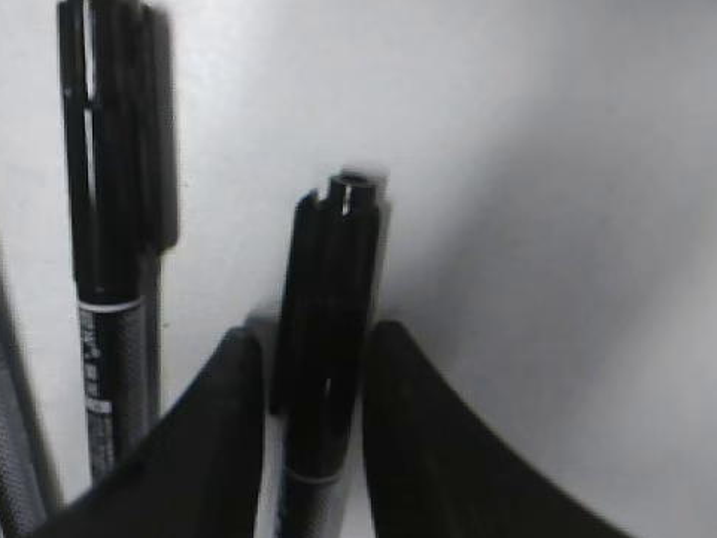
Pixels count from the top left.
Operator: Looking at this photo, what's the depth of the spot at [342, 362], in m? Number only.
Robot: 0.115
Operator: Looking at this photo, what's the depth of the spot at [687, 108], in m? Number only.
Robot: 0.105
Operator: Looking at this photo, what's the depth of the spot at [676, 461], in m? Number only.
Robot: 0.126
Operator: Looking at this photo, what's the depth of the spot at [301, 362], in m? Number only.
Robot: 0.115
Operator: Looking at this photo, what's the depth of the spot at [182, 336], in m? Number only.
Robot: 0.120
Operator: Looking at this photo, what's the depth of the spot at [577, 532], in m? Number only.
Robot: 0.069
